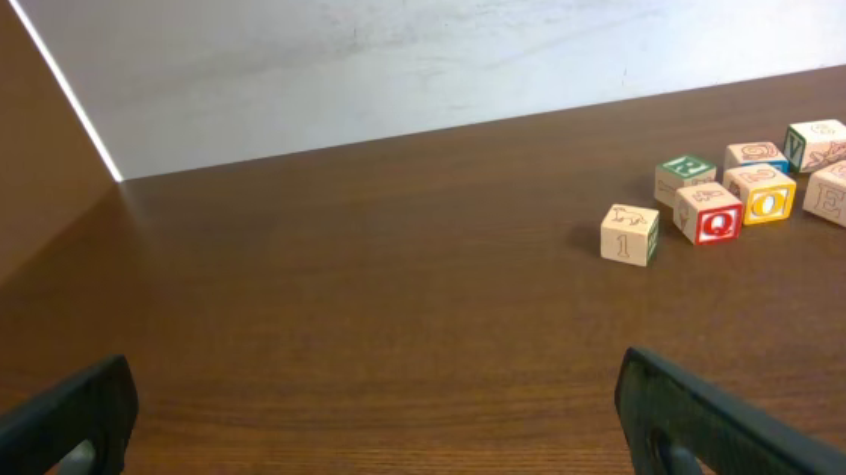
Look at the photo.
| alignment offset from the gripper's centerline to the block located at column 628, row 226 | right: 17.0 cm / down: 8.8 cm |
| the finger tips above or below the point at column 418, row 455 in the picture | above |
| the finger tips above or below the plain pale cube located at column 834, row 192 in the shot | below |
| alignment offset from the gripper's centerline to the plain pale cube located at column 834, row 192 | right: 30.1 cm / down: 6.3 cm |
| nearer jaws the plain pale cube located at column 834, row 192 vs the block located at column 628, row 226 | the block |
